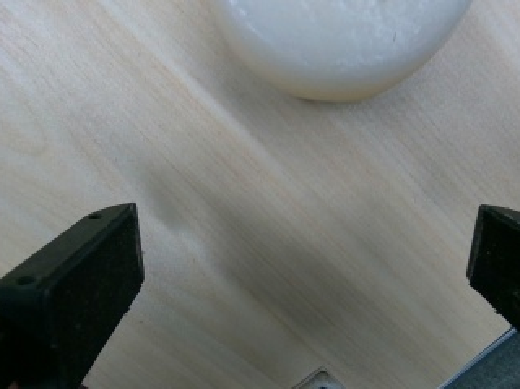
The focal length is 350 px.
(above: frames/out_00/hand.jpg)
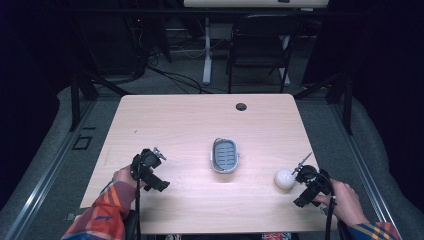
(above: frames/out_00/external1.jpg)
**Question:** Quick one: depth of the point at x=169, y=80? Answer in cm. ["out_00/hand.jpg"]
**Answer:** ~11.5 centimeters

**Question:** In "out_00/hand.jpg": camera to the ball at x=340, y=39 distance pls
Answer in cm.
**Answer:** ~7.7 centimeters

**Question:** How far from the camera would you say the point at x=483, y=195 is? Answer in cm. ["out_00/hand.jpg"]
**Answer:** ~12.3 centimeters

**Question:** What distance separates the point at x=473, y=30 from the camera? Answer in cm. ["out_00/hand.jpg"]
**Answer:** ~11.0 centimeters

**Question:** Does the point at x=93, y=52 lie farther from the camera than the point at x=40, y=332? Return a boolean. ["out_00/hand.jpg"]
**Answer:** True

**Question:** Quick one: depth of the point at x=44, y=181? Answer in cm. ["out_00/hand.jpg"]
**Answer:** ~12.3 centimeters

